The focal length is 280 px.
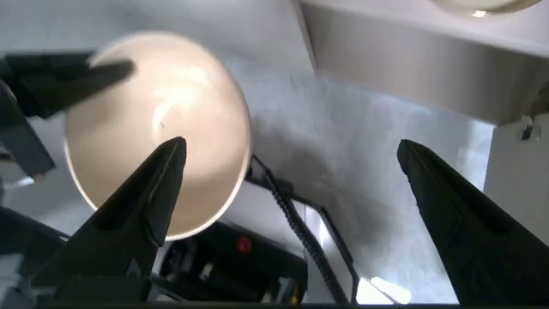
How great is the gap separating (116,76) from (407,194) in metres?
0.667

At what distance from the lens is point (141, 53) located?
0.662 ft

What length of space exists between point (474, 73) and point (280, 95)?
1.423 feet

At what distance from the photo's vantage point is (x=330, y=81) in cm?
73.2

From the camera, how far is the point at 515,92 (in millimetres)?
518

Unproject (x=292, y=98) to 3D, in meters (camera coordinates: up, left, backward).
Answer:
(0.146, -0.052, -0.756)

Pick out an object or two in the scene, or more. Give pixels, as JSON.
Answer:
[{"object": "bowl", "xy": [159, 136]}]

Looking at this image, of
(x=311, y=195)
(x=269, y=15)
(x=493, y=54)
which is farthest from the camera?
(x=311, y=195)

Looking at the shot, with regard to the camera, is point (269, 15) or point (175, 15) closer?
point (269, 15)

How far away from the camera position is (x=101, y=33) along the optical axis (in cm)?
57.8

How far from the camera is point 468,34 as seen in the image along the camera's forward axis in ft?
1.031

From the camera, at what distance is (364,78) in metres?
0.596

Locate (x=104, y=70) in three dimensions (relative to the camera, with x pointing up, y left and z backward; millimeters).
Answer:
(58, 120, -198)

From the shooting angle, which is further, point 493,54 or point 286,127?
point 286,127

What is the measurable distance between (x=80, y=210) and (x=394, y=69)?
32.31 inches

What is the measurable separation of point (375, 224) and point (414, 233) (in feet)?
0.300

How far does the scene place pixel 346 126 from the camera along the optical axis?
719mm

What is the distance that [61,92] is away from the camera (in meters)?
0.180
